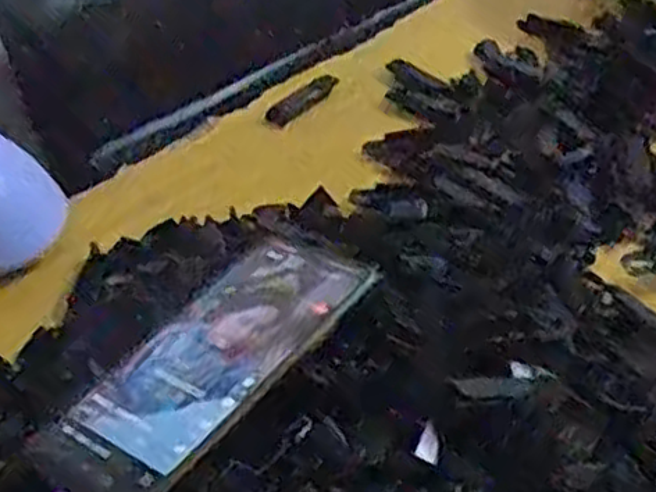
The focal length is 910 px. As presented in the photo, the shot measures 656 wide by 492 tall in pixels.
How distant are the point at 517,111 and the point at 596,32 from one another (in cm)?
13.5

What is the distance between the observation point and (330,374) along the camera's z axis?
39.5 centimetres

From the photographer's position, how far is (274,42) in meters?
1.212

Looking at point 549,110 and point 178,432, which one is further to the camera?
point 549,110

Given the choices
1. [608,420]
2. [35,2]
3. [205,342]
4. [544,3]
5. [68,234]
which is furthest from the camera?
[35,2]

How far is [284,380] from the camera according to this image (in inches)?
15.65

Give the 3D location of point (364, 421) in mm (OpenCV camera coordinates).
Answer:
(15, 72, 377)

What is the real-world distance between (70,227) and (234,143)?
0.122 metres

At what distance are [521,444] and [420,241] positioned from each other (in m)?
0.143

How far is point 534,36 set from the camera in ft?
2.264

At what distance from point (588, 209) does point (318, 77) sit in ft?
0.814

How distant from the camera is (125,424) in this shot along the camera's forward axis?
39.2 centimetres

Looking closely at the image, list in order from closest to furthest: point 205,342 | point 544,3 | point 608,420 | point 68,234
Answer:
point 608,420 → point 205,342 → point 68,234 → point 544,3

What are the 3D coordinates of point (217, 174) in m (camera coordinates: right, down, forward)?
(-0.070, -0.046, 0.577)

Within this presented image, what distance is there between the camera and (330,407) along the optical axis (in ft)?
1.257

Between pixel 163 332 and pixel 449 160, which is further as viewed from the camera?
pixel 449 160

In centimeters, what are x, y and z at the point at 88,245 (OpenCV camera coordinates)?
(-14.1, -0.1, 53.8)

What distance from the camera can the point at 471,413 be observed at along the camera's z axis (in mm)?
375

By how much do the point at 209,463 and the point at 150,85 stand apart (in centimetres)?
81.4

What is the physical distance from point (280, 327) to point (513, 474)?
12.7 cm

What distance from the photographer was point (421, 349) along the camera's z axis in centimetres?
39.9

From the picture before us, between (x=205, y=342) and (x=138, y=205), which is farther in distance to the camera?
(x=138, y=205)

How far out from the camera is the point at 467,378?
0.387m
